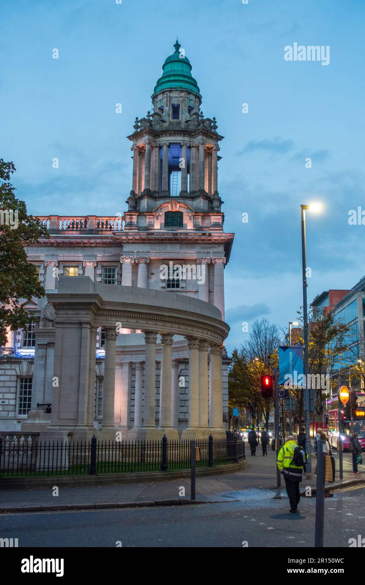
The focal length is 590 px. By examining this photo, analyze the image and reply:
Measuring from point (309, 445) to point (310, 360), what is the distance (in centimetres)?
2064

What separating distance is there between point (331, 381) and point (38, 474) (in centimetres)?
3612

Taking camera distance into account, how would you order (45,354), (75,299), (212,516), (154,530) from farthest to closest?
(45,354), (75,299), (212,516), (154,530)

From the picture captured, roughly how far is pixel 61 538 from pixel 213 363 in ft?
66.6

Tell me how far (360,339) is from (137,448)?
44.4 meters

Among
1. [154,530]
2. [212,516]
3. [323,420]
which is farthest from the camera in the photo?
[323,420]

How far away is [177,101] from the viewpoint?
56.9m

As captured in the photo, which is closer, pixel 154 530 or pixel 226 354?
pixel 154 530

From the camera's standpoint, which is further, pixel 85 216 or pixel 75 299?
pixel 85 216

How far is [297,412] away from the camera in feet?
185

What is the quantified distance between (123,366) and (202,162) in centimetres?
2530

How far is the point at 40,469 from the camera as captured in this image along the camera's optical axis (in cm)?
1858

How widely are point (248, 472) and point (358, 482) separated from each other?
434 centimetres

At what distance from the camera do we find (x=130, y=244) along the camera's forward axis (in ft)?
164

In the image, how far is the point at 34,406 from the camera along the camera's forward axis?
29969mm

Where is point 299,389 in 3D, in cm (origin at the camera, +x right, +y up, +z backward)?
(821, -680, -4144)

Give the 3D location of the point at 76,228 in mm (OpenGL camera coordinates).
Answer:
(-9297, 5578, -51750)

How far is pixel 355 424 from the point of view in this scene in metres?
51.9

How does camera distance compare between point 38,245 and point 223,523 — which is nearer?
point 223,523

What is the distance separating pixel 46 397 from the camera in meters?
29.4

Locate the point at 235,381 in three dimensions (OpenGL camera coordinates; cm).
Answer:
(608, -1024, -6806)

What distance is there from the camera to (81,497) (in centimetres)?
1552

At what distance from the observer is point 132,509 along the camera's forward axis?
14.3 m
